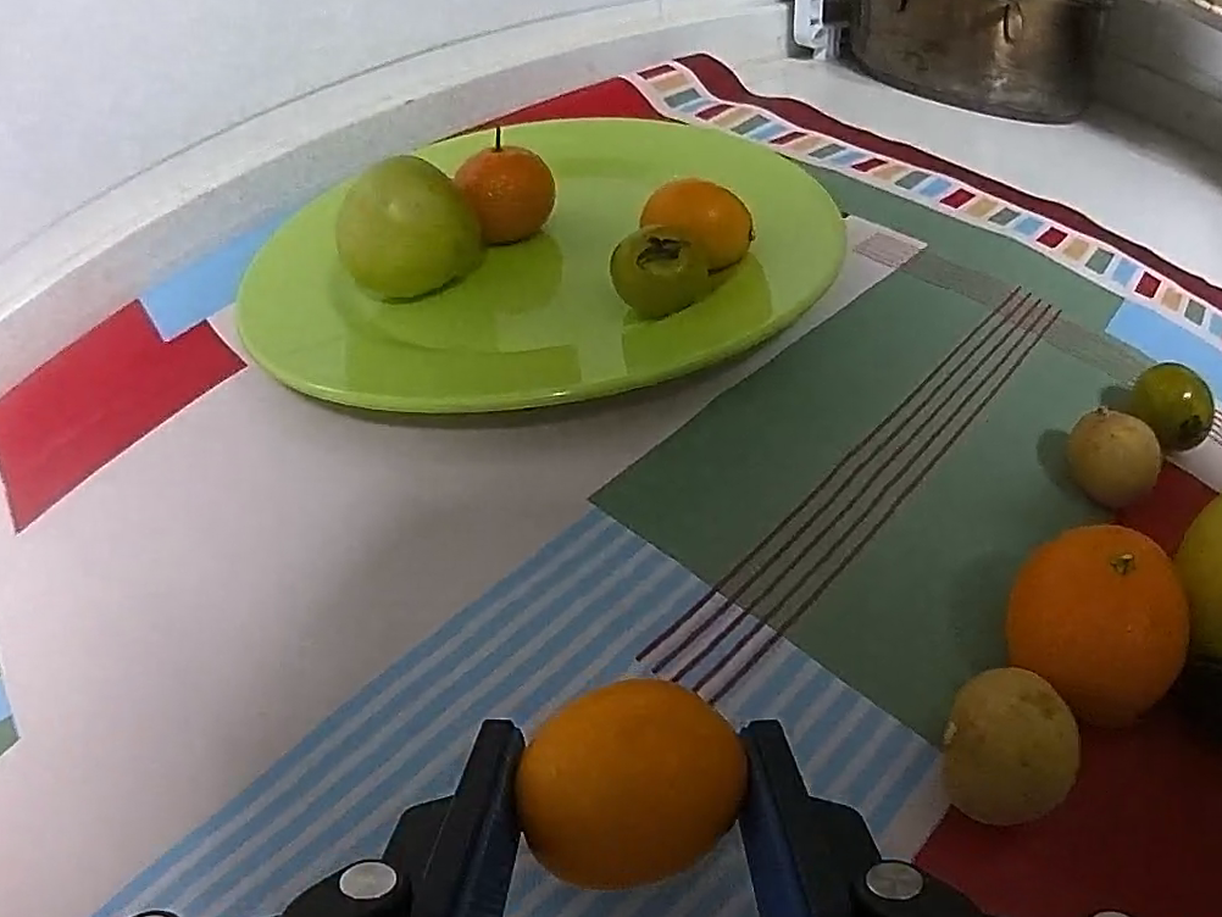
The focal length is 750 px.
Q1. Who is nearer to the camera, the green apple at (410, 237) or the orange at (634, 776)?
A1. That would be the orange.

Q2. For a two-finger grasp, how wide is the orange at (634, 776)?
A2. About 34 millimeters.

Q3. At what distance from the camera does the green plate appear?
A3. Its depth is about 231 millimeters.

